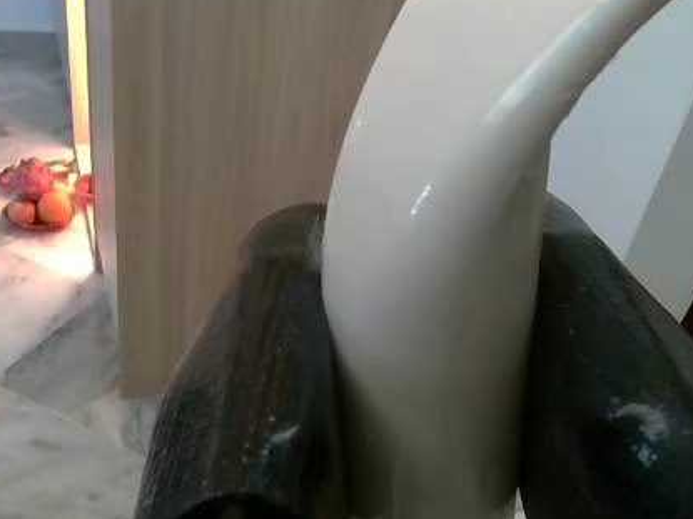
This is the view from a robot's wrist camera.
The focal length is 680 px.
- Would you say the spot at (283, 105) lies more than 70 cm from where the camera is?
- Yes.
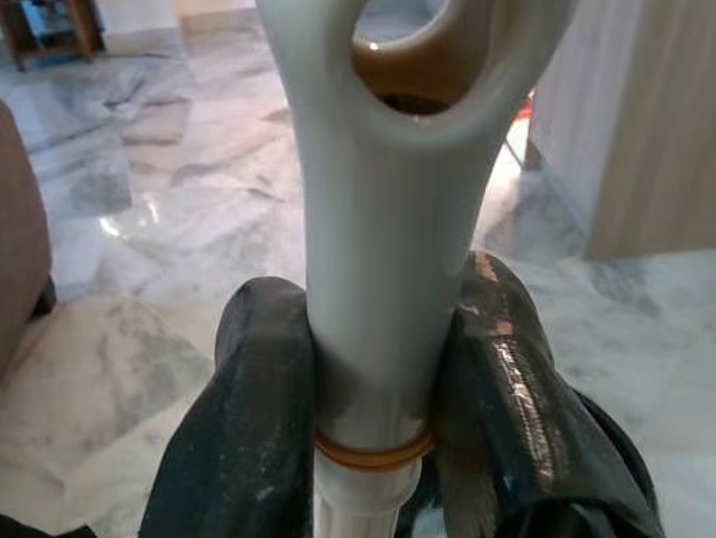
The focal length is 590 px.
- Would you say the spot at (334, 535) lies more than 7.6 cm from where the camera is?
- Yes.
